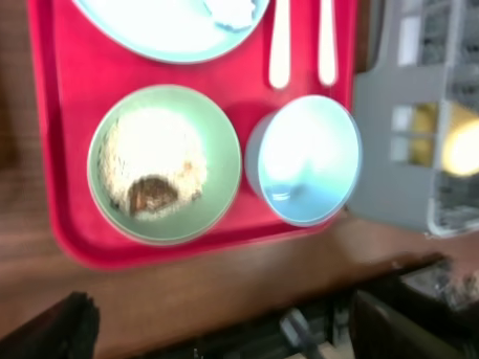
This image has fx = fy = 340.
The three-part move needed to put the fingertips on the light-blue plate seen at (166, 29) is 4.8 centimeters left, 6.8 centimeters up and 23.8 centimeters forward.
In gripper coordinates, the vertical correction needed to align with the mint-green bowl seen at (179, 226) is 8.2 centimeters down.
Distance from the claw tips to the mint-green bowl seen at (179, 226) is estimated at 19.6 centimeters.
